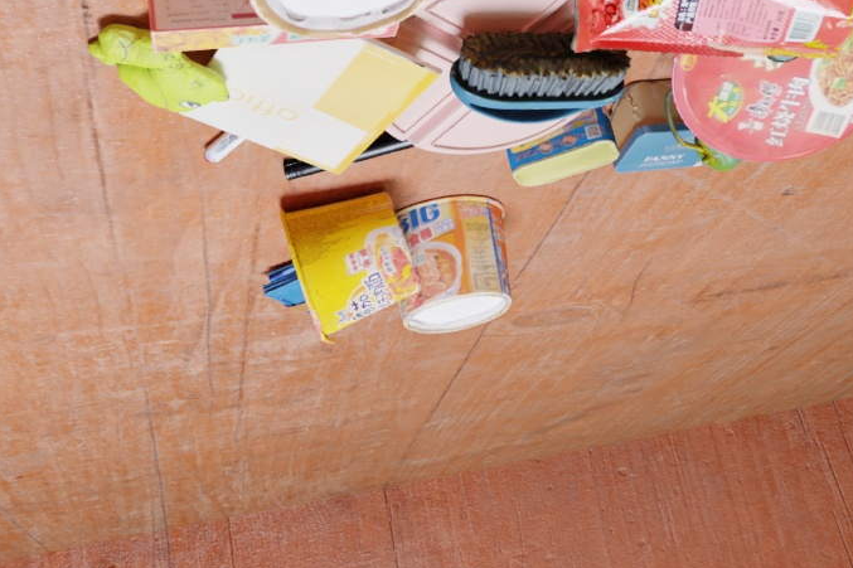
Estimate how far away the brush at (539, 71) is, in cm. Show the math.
Opposite edges: (449, 76), (626, 76)
Actual size parallel to the image plane ~ 13.6 cm
Size in the image = 626 - 449 = 177 px
Focal length ~ 1160 px
Distance from the camera = focal length * actual size / size in the image = 1160 * 13.6 / 177 = 89.1 cm
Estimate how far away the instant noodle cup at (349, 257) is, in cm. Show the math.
Opposite edges: (285, 212), (326, 341)
Actual size parallel to the image plane ~ 13.8 cm
Size in the image = sqrt((326 - 285)**2 + (341 - 212)**2) = 135 px
Distance from the camera = focal length * actual size / size in the image = 1160 * 13.8 / 135 = 118.6 cm
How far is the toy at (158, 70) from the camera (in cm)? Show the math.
Opposite edges: (101, 29), (225, 100)
Actual size parallel to the image plane ~ 10.5 cm
Size in the image = sqrt((225 - 101)**2 + (100 - 29)**2) = 143 px
Distance from the camera = focal length * actual size / size in the image = 1160 * 10.5 / 143 = 85.2 cm
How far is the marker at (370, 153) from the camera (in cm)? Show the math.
Opposite edges: (283, 173), (407, 141)
Actual size parallel to the image plane ~ 11.9 cm
Size in the image = sqrt((407 - 283)**2 + (173 - 141)**2) = 128 px
Distance from the camera = focal length * actual size / size in the image = 1160 * 11.9 / 128 = 107.8 cm
